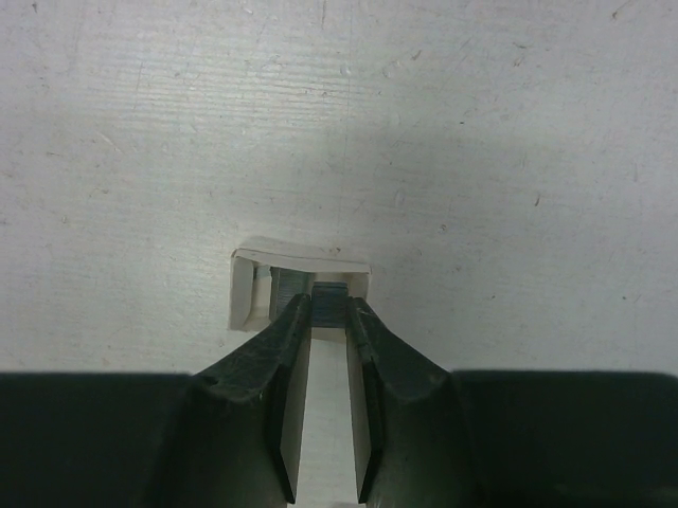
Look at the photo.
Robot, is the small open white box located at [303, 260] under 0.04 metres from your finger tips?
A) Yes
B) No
A)

